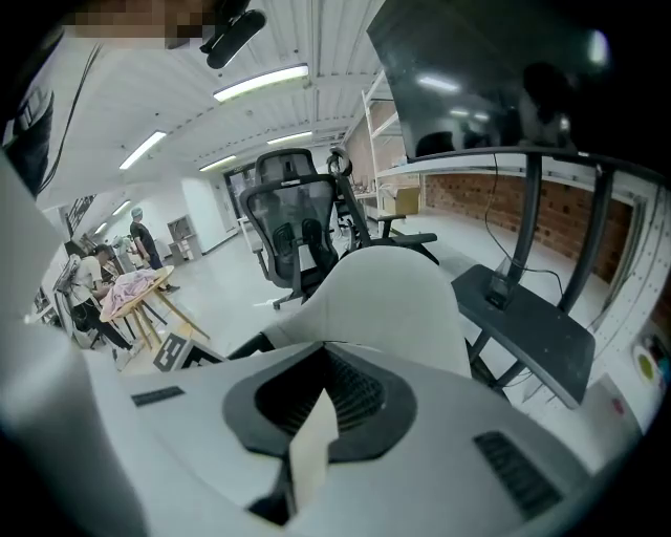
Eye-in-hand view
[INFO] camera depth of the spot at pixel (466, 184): 3.4 ft
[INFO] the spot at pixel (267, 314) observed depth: 4.6 ft
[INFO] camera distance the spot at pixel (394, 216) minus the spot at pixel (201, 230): -7.9 ft
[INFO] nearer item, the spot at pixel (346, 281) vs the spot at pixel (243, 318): the spot at pixel (346, 281)
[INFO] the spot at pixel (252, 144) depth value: 10.4 ft
